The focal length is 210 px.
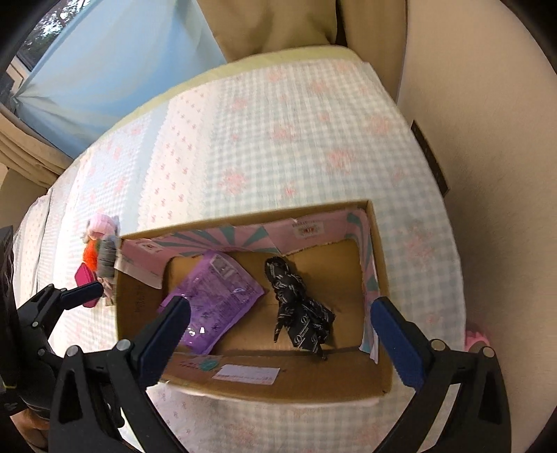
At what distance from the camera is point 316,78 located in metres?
0.354

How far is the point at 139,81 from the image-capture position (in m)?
0.571

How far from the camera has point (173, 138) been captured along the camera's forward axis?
1.296 ft

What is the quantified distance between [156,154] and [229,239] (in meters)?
0.331

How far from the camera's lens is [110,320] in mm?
310

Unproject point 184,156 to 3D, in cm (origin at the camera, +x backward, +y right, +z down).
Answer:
(-36.5, -18.2, -15.3)

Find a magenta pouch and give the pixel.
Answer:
[85, 279]

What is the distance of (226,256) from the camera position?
0.894 feet

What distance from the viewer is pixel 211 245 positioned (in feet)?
0.807

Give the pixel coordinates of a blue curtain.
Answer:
(104, 70)

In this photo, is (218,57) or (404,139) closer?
(404,139)

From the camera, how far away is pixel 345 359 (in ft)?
0.612

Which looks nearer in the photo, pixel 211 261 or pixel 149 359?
pixel 149 359

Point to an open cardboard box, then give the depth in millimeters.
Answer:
(296,380), 160 millimeters

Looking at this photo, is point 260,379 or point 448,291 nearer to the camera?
point 260,379

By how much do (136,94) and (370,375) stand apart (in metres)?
1.125

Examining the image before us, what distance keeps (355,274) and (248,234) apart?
0.126m

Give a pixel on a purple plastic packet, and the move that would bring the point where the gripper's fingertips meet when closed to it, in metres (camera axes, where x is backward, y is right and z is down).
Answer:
[212,300], offset (-0.131, -0.087, 0.045)

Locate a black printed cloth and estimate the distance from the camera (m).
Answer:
[299, 310], 0.206 m

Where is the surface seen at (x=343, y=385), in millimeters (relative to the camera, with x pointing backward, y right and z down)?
(-139, 52, 122)

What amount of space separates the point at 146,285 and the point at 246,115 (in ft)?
1.111

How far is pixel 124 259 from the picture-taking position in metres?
0.224
